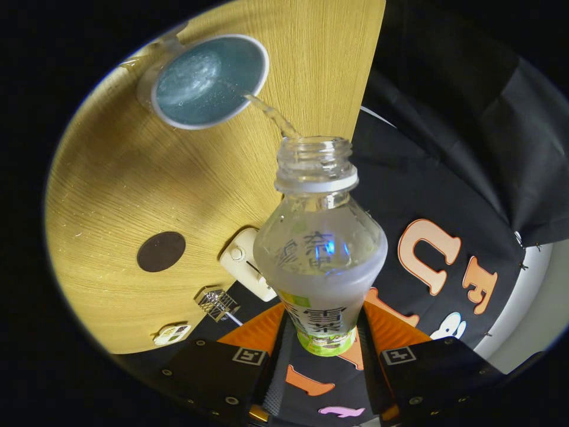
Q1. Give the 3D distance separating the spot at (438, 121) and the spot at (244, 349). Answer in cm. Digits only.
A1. 100.9

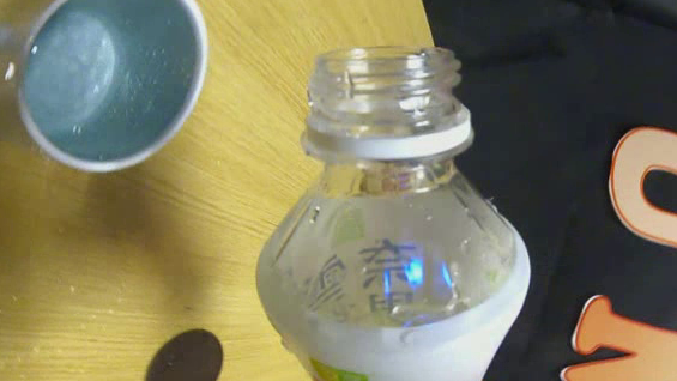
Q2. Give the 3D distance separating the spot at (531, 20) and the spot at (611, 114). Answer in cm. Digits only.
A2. 34.8

